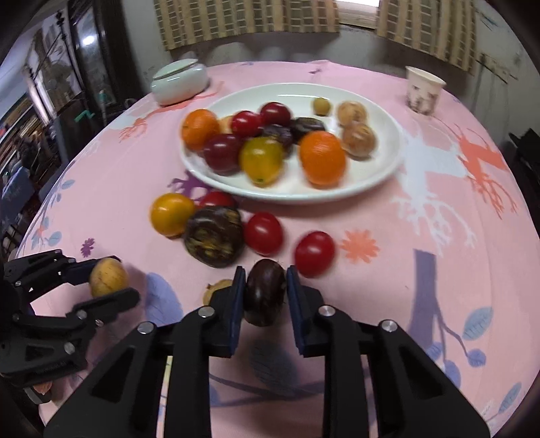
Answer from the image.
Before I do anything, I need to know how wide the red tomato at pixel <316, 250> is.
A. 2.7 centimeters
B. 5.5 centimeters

A.

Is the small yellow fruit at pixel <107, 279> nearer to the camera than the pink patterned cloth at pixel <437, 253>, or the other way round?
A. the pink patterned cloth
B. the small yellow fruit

B.

